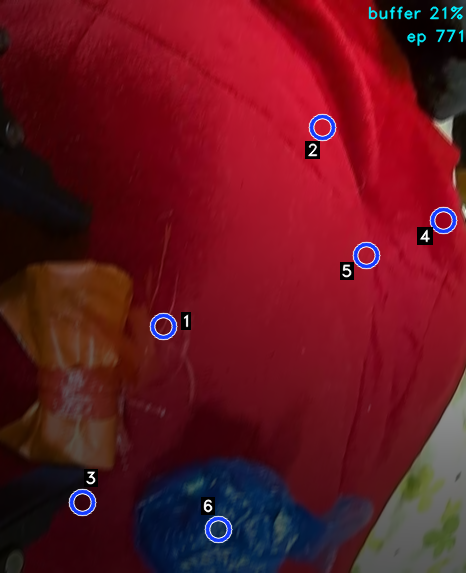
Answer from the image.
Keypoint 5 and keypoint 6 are 10 inches apart.
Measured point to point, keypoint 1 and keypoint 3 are 3 inches apart.
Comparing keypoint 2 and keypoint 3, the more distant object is keypoint 2.
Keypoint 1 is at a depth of 6 inches.
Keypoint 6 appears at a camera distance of 4 inches.
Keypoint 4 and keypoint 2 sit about 8 inches from each other.
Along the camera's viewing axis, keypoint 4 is 14 inches out.
